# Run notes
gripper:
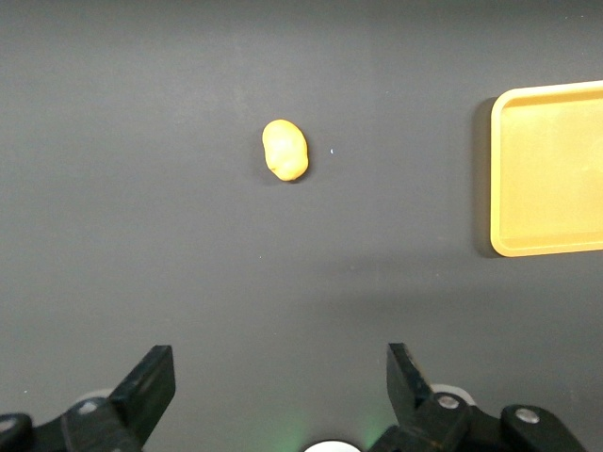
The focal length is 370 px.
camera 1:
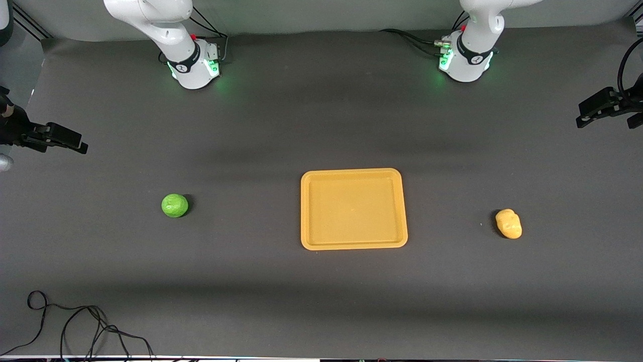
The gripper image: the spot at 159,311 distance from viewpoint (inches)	25.6
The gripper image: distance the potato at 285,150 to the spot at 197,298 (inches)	12.1
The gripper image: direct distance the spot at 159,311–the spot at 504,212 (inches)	24.3
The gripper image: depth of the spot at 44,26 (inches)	22.4
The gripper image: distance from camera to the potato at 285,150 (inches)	21.5
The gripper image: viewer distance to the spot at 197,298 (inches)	25.4
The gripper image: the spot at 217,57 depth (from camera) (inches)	22.5
